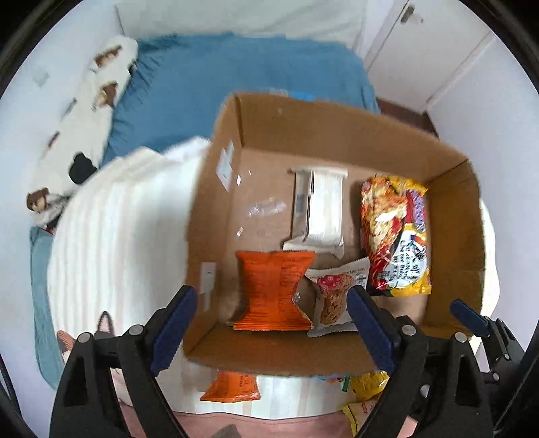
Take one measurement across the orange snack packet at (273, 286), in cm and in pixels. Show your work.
Actual span ≈ 8.7 cm
Endpoints: (272, 331), (275, 252)
Span in the image = √((275 − 272)² + (331 − 252)²) = 79 px
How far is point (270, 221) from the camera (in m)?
0.262
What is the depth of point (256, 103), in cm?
18.9
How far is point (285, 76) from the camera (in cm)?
75.3
